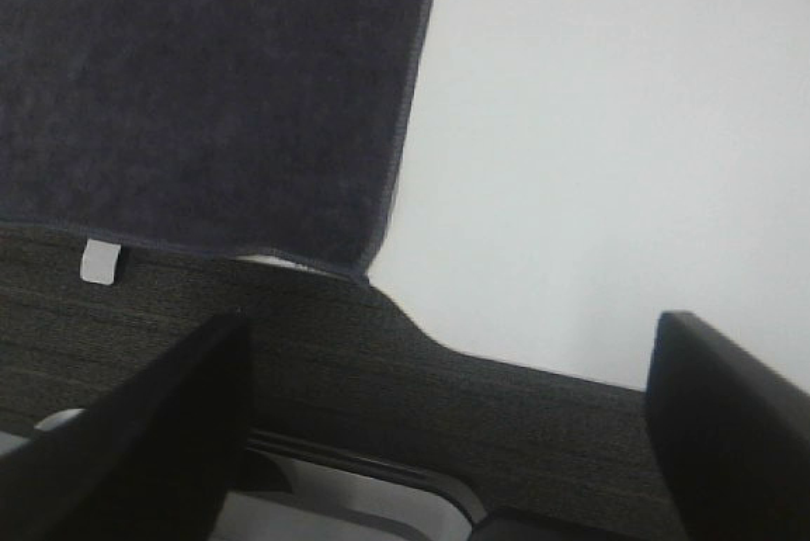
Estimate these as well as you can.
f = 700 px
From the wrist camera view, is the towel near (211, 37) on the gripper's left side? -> Yes.
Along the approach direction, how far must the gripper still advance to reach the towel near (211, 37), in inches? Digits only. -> 11.6
